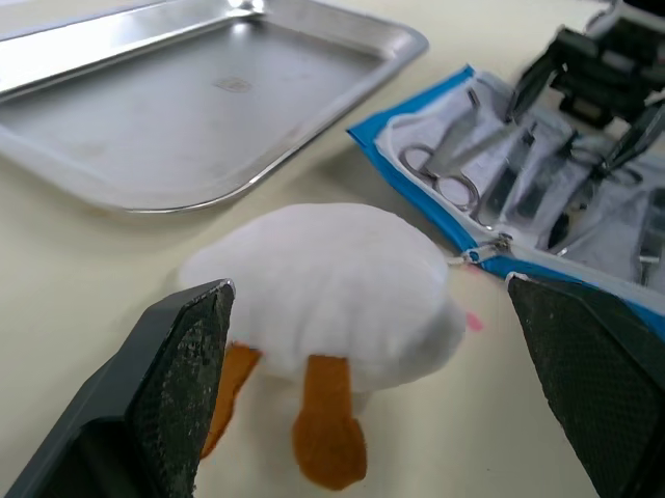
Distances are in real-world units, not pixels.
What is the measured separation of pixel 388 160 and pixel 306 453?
0.440 feet

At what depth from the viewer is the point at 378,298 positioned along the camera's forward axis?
0.115 meters

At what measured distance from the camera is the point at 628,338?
0.212ft

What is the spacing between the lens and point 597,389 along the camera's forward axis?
69mm

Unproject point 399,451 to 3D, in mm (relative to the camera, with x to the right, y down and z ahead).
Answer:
(20, 63, 126)

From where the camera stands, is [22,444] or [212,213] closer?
[22,444]

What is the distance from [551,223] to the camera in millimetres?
208

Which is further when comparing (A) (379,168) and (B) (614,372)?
(A) (379,168)

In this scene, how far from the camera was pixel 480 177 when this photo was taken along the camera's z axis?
0.217 metres

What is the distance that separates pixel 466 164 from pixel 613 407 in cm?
17.5

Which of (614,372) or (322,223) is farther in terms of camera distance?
(322,223)

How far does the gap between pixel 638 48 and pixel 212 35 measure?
0.329 metres

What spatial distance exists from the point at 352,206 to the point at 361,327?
0.054m

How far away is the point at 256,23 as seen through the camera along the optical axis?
39.9 centimetres

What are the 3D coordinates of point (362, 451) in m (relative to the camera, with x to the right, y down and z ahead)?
(0.007, 0.052, 0.103)

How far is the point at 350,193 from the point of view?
0.695 feet

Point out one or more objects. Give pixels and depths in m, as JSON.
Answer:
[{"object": "white plush toy", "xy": [334, 285], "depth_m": 0.118}]

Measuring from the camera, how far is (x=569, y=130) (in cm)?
27.0
